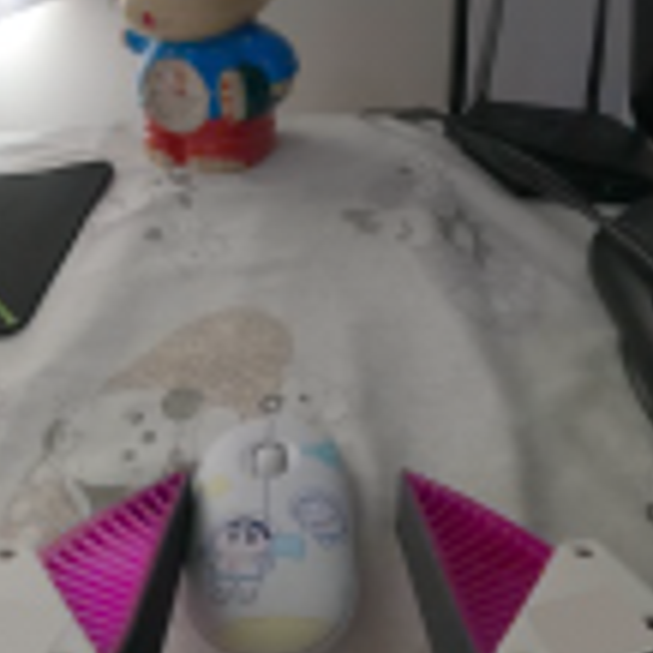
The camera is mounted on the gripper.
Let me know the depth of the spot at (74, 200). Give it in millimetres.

367 millimetres

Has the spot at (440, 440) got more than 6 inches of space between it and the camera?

Yes

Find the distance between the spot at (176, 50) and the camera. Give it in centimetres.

34.6 centimetres

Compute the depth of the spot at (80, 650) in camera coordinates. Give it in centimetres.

6.8 centimetres

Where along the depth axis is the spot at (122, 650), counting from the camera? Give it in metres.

0.074 metres

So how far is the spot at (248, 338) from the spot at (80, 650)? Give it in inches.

8.4 inches

